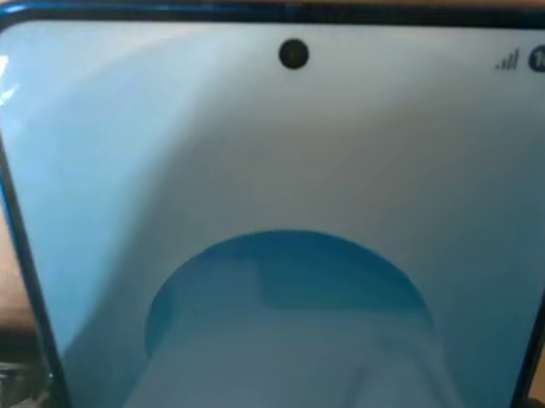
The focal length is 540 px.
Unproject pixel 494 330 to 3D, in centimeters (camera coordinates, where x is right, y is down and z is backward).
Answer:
(3.2, 1.9, -7.7)

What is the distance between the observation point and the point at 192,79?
0.063 meters

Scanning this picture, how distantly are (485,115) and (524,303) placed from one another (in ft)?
0.095

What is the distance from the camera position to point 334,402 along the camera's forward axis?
0.085 metres

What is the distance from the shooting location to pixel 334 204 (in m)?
0.069

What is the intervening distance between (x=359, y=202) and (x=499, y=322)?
0.094ft

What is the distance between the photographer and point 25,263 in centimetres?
7.5

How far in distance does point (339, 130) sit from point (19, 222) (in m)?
0.043

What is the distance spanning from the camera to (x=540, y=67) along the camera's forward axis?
0.197 feet

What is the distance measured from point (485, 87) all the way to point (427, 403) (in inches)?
1.98

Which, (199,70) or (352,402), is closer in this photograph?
(199,70)

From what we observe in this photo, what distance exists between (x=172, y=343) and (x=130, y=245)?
0.69 inches

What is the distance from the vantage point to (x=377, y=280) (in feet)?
0.243

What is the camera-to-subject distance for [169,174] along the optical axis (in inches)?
2.70

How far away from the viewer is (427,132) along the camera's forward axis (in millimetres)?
64

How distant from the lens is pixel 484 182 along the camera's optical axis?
67mm

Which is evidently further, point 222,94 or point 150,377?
point 150,377

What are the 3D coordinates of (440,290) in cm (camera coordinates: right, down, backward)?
(2.4, 1.2, -7.4)

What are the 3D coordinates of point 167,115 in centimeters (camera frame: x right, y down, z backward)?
(-1.2, -1.0, -6.5)

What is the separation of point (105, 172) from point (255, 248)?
21mm
